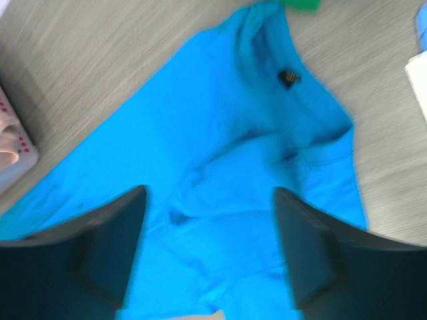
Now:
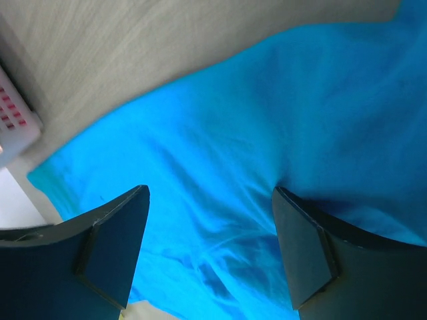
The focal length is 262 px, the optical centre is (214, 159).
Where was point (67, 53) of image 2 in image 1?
[81, 93]
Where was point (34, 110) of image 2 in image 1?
[35, 144]
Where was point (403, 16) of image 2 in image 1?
[237, 54]
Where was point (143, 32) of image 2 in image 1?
[135, 73]
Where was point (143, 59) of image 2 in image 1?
[134, 87]
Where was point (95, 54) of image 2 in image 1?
[103, 90]
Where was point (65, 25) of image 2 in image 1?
[84, 76]
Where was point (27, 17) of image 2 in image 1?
[55, 76]
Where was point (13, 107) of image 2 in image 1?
[22, 138]
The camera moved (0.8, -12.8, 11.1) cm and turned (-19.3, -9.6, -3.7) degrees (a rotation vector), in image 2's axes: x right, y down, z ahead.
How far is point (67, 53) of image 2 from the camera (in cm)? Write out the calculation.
Same point in image 1: (81, 93)
Lens distortion: small
Corrected for the turn = (81, 93) rotated by (19.3, 9.6, 3.7) degrees = (124, -13)
Parallax in y = -13 - 53 = -66 px
Pixels from centre = -13 - 159 = -172 px
Depth = (focal length * move down - pixels from centre * move ahead) / parallax = (262 * (-12.8) - (-172) * 11.1) / (-66) = (-3353.6 - (-1909.2)) / (-66) = -1444.4 / (-66) = 21.9 cm
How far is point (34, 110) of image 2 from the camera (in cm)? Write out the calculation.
Same point in image 1: (35, 144)
Lens distortion: small
Corrected for the turn = (35, 144) rotated by (19.3, 9.6, 3.7) degrees = (86, 46)
Parallax in y = 46 - 110 = -64 px
Pixels from centre = 46 - 159 = -113 px
Depth = (focal length * move down - pixels from centre * move ahead) / parallax = (262 * (-12.8) - (-113) * 11.1) / (-64) = (-3353.6 - (-1254.3)) / (-64) = -2099.3 / (-64) = 32.8 cm
